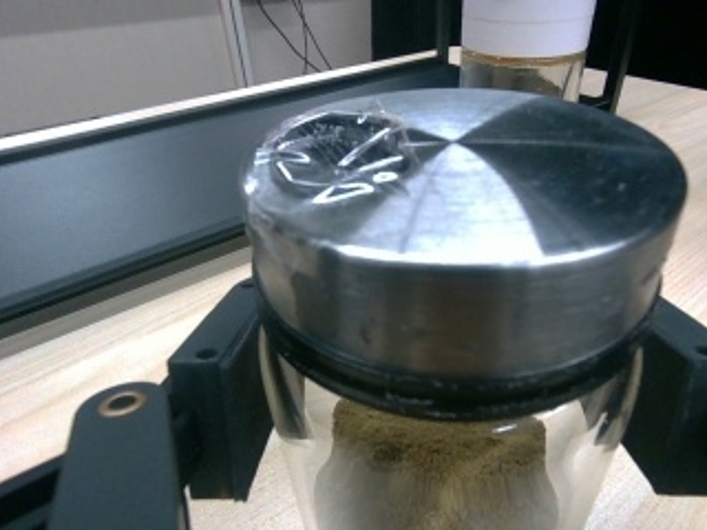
the spot at pixel <98, 314> or the spot at pixel <504, 206> in front: spot at pixel <504, 206>
extra depth of the spot at pixel <14, 199> over the brushed metal lid seen at <467, 221> (inches): 8.8
farthest of the spot at pixel <387, 325> and the spot at pixel <54, 73>: spot at pixel <54, 73>
the spot at pixel <365, 433> observed depth (inches): 2.5
real distance the spot at pixel <16, 107> to the brushed metal lid seen at <467, 221> (inches): 63.3
distance from the spot at pixel <387, 325> to the spot at pixel <98, 314> (inches): 7.1
the spot at pixel <16, 107> depth (inches): 52.4
spatial distance the spot at pixel <504, 206> to the spot at pixel <54, 73> (inches): 62.7
